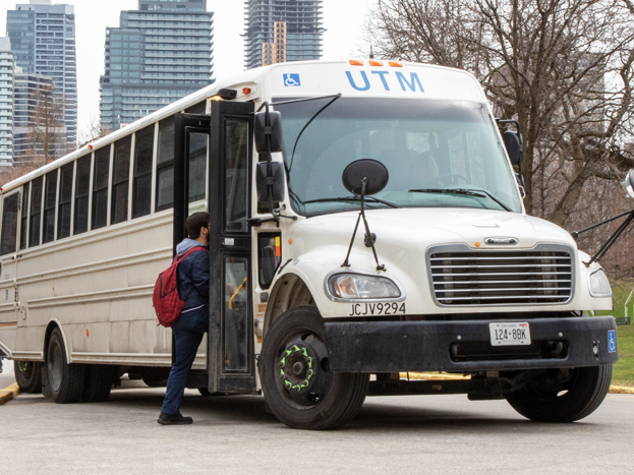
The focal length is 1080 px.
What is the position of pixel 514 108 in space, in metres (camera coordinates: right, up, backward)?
(4.27, 2.80, -23.36)

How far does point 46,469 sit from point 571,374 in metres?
4.31

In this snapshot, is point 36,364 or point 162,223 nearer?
point 162,223

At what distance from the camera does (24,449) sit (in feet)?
24.0

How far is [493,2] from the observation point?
23539 millimetres

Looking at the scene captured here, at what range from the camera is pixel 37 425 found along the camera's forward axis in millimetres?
9381

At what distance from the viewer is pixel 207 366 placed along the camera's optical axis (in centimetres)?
923

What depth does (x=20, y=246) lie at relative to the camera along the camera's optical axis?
49.7 feet

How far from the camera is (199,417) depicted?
1007 centimetres

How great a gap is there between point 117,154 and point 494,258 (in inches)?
223

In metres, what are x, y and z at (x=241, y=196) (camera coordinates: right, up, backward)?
(-0.64, 0.35, -9.14)

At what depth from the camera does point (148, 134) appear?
440 inches

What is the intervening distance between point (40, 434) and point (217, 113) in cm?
297

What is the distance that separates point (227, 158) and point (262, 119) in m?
0.81

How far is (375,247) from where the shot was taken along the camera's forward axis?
7803 mm

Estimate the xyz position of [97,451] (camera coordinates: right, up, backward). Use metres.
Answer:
(-1.45, -1.41, -7.09)

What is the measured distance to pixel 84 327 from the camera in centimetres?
1251

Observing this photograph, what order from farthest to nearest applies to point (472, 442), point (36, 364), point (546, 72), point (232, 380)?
point (546, 72) → point (36, 364) → point (232, 380) → point (472, 442)

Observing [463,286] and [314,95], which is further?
[314,95]

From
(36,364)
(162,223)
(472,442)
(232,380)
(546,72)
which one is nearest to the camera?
(472,442)

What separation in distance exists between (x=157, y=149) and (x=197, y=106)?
3.50 feet

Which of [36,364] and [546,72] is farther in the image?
[546,72]

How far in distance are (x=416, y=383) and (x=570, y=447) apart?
149 cm
